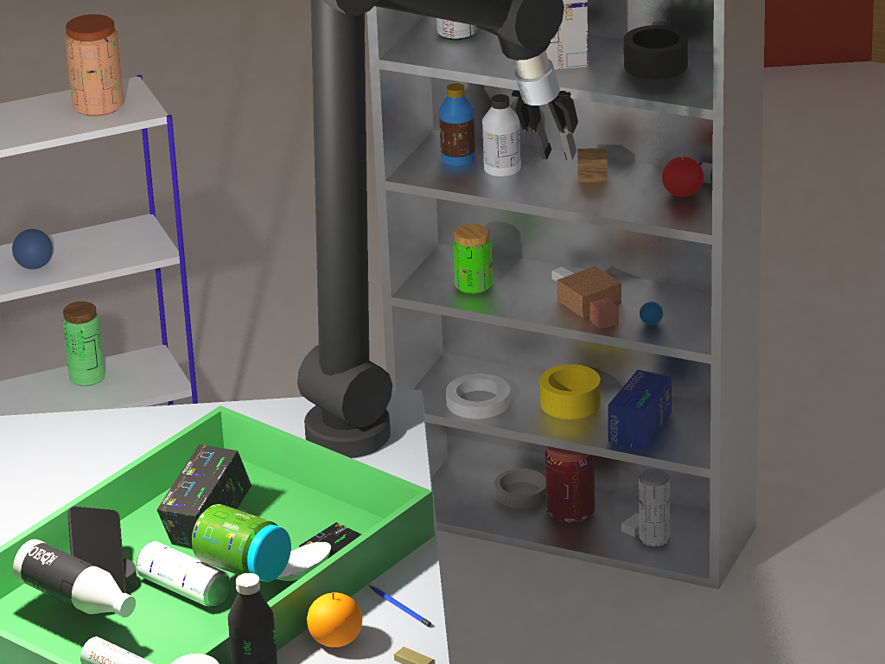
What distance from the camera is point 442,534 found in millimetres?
5453

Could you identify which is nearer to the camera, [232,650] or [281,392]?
[232,650]

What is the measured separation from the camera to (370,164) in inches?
264.37

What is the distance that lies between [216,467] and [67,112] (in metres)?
1.03

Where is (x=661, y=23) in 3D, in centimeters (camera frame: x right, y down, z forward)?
(35.8, -50.3, 502.3)

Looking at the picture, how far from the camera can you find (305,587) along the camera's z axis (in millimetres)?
4128

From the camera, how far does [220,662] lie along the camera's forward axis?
4.02m

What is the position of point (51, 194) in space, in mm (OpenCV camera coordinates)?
(-846, -298, 6651)

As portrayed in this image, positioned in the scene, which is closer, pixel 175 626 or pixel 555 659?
pixel 175 626

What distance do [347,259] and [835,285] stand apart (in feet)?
6.57

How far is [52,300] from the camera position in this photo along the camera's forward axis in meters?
6.24

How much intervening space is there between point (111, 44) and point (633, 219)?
0.91 meters

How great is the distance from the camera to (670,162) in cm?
504.0

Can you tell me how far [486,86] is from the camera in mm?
5219

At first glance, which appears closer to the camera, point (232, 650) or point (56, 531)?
point (232, 650)

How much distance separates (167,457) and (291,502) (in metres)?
0.19

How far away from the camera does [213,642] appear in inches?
157.94

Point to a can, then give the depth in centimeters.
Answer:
[183,574], 419.8 centimeters
